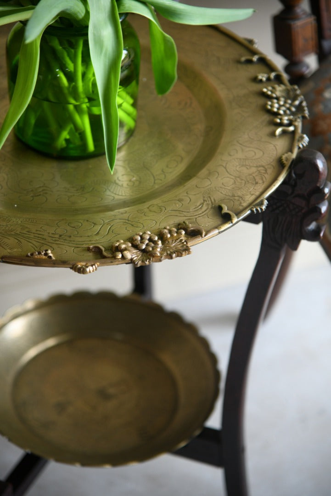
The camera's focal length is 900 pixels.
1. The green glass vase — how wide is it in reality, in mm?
145 millimetres.
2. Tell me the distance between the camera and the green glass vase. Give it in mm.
987 millimetres.
